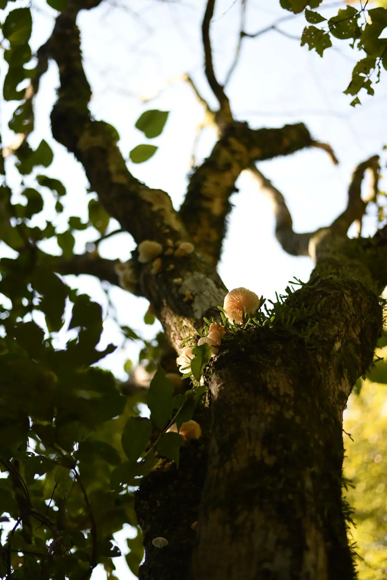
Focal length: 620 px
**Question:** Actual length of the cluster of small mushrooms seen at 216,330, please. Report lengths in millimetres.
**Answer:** 119 millimetres.

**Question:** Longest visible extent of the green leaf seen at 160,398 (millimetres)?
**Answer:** 59 millimetres.

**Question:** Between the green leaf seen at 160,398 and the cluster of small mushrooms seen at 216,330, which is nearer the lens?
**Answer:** The green leaf.

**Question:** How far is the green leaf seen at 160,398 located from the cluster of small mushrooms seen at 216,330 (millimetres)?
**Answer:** 129 millimetres.

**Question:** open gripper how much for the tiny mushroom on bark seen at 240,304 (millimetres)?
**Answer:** 41 millimetres.

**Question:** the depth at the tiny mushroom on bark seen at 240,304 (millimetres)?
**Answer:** 696 millimetres.

